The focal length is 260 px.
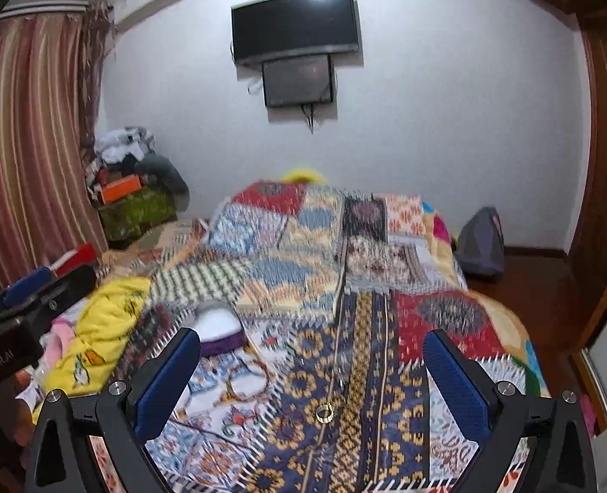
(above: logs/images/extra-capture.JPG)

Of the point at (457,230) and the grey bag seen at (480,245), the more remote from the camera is the point at (457,230).
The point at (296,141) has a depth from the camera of 1.5 m.
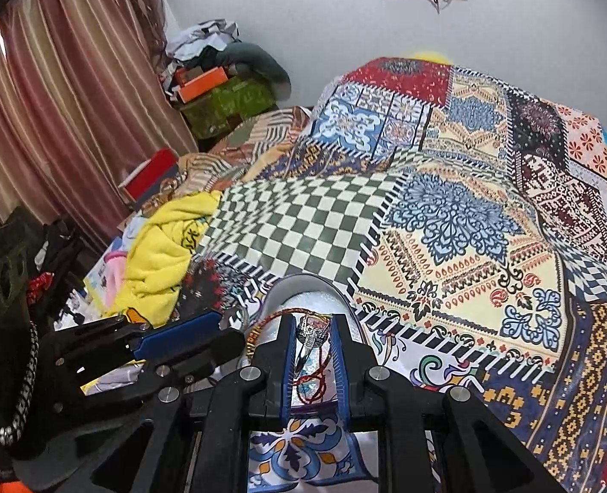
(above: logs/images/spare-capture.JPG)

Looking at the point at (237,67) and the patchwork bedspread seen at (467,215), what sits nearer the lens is the patchwork bedspread seen at (467,215).
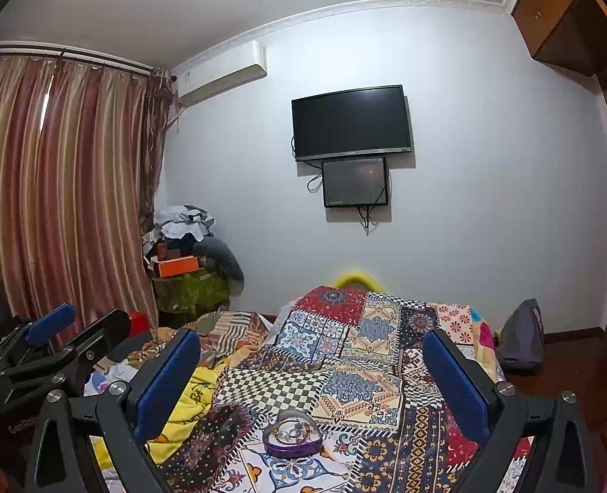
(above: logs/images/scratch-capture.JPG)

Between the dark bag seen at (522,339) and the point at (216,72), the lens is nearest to the dark bag seen at (522,339).
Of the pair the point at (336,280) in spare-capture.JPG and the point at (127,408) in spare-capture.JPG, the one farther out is the point at (336,280) in spare-capture.JPG.
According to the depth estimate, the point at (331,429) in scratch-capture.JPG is 0.4 m from the camera.
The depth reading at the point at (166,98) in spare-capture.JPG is 1.4 m.
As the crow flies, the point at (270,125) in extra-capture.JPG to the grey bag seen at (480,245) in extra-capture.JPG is 1.4 m.
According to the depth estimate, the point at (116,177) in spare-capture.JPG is 1.4 m from the camera.
